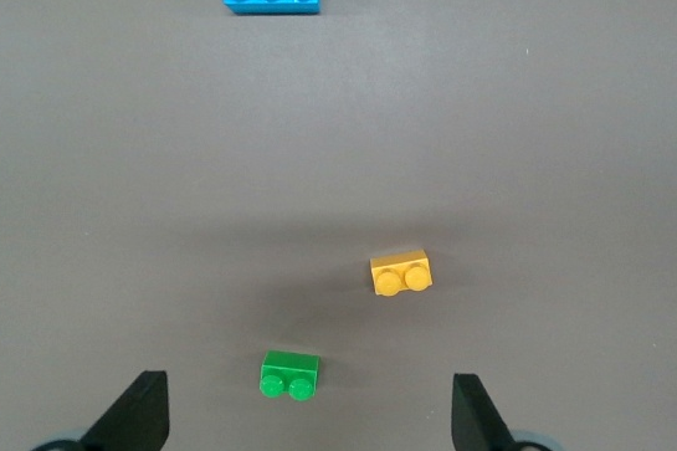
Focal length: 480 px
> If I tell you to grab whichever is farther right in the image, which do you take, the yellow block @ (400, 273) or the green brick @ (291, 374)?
the yellow block
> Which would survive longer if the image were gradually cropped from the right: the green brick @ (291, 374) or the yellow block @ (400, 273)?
the green brick
